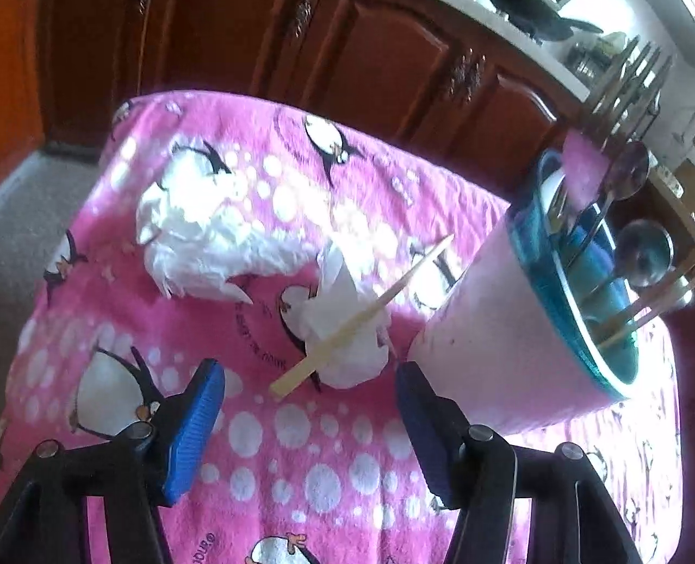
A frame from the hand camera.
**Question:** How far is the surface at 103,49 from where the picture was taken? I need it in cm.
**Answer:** Roughly 54 cm from the viewpoint.

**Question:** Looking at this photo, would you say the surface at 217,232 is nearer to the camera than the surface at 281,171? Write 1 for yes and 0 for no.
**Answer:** 1

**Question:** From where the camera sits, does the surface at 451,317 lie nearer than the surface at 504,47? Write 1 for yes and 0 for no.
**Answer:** 1

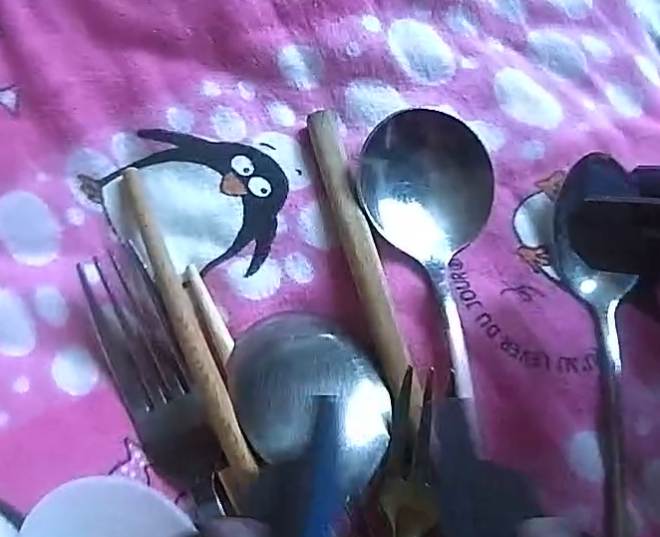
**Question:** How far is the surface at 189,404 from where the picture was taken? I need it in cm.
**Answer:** Roughly 15 cm from the viewpoint.

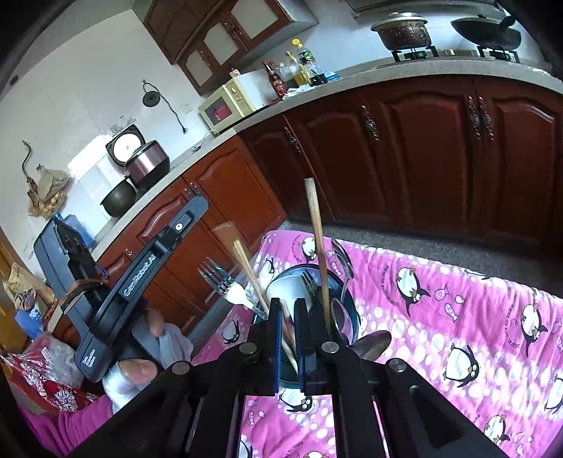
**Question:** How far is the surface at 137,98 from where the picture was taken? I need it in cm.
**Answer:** Roughly 104 cm from the viewpoint.

